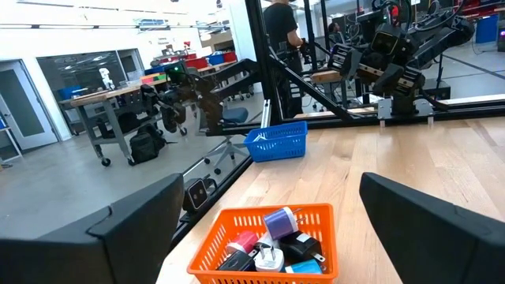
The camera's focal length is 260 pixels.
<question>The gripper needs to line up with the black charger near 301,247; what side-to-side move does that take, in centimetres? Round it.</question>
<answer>4 centimetres right</answer>
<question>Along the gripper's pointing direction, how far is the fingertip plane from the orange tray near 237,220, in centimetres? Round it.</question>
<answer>19 centimetres</answer>
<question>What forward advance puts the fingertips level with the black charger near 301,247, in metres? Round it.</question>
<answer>0.13 metres</answer>
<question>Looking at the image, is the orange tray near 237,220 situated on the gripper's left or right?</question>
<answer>left</answer>
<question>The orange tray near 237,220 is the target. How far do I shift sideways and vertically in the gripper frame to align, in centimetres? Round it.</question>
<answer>3 centimetres left, 17 centimetres down</answer>
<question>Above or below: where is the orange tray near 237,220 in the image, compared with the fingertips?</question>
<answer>below</answer>
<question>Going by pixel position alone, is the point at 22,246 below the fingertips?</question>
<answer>yes</answer>
